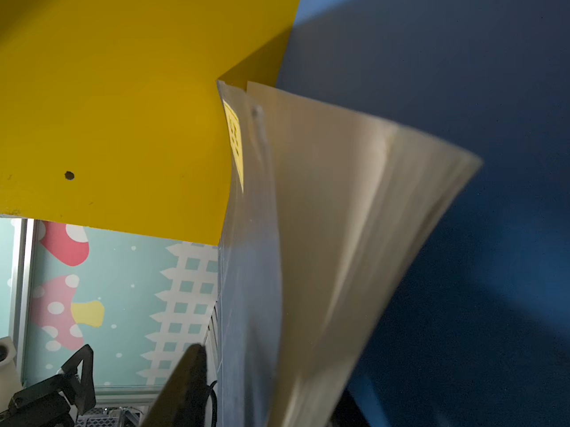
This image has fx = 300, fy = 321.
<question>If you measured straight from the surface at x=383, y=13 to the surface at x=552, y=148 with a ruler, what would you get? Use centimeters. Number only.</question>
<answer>8.3</answer>
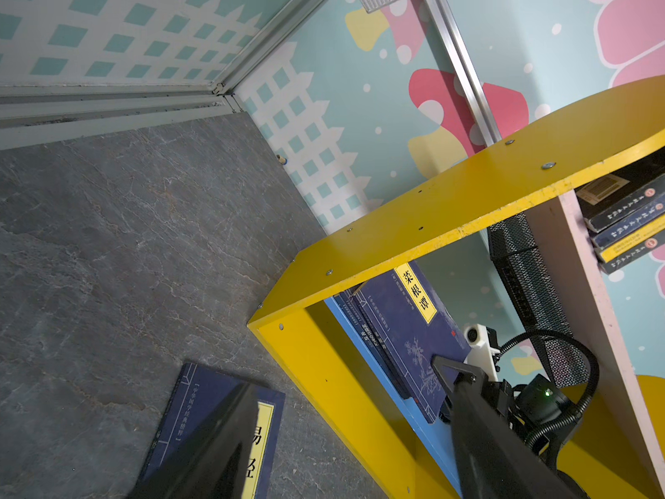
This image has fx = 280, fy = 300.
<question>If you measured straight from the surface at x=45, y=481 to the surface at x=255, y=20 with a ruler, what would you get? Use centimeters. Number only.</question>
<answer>61.7</answer>
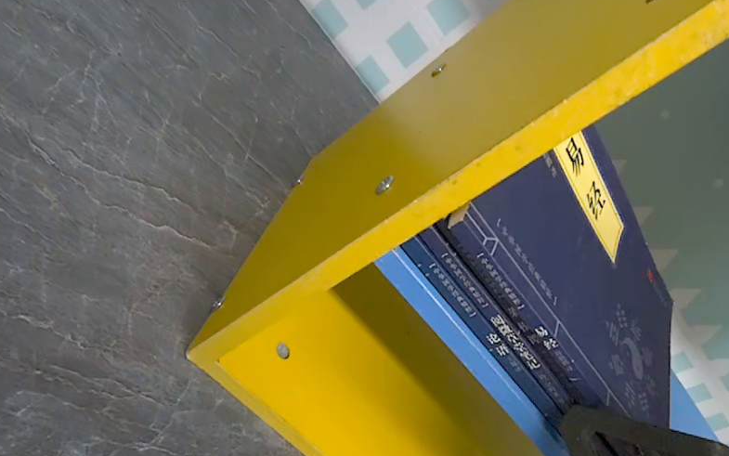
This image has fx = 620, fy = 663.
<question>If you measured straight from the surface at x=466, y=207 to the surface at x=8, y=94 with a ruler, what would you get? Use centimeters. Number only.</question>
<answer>24.0</answer>
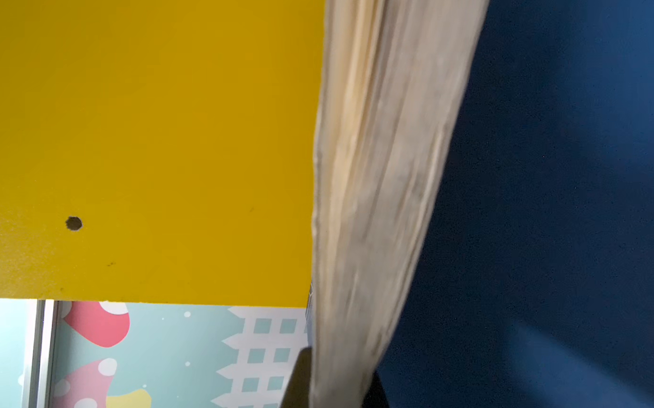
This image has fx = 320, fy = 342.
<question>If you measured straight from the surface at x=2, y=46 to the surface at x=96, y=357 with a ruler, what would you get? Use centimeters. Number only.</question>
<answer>56.7</answer>
